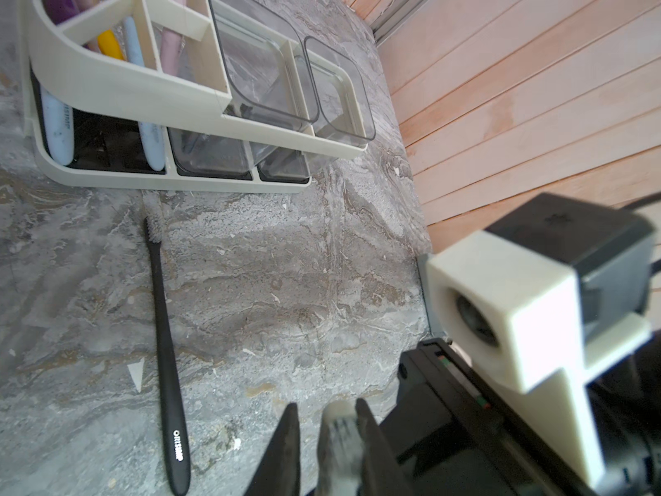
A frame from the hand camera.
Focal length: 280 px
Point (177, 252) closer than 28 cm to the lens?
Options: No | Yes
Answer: Yes
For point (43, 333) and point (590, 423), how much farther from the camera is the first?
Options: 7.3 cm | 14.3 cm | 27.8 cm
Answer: 7.3 cm
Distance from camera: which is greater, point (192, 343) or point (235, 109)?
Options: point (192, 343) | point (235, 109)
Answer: point (192, 343)
